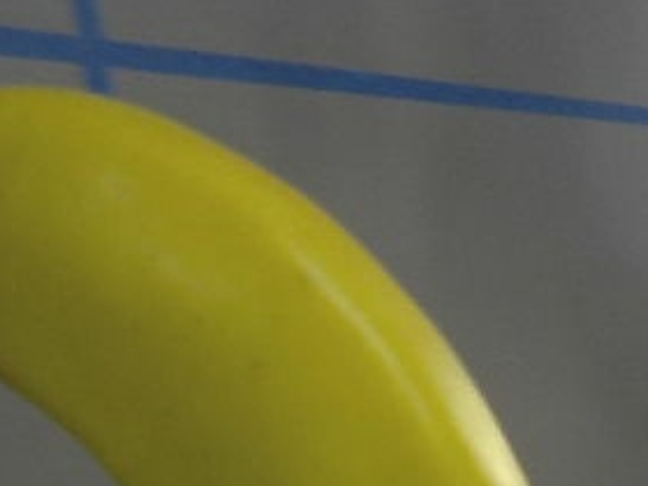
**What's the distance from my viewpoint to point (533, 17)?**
Maybe 42.6 centimetres.

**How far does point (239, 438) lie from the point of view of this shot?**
That's 8.6 centimetres.

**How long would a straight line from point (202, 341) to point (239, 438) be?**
Close to 0.9 centimetres.

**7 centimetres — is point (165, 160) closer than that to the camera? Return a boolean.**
false

